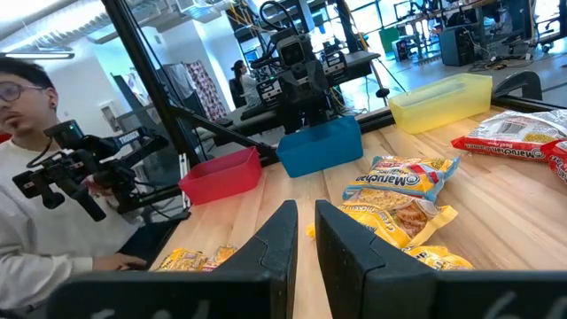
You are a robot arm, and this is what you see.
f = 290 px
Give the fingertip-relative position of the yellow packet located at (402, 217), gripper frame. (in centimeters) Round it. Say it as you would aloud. Right twelve centimetres, down eleven centimetres, forward eighteen centimetres.
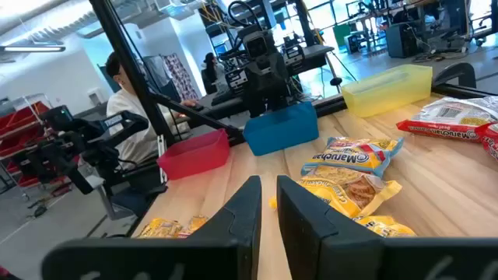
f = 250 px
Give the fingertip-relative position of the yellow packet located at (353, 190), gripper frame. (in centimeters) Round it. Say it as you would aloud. Right twelve centimetres, down eleven centimetres, forward eighteen centimetres.
